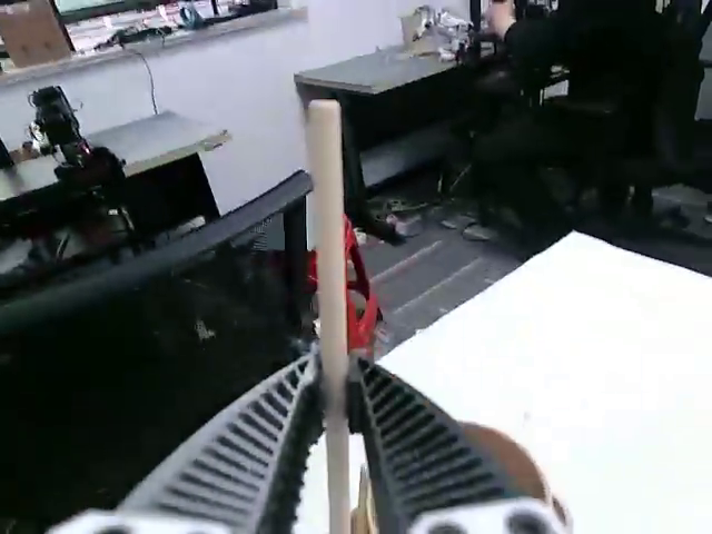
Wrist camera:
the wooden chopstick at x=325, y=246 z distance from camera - 116 mm
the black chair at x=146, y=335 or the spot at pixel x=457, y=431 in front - the spot at pixel x=457, y=431
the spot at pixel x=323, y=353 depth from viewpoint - 122 mm
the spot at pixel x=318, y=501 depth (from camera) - 420 mm
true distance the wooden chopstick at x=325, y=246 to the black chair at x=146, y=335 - 443 mm
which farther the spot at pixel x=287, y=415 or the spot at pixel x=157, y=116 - the spot at pixel x=157, y=116
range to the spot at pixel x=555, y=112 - 1764 mm
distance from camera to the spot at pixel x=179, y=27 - 2025 mm
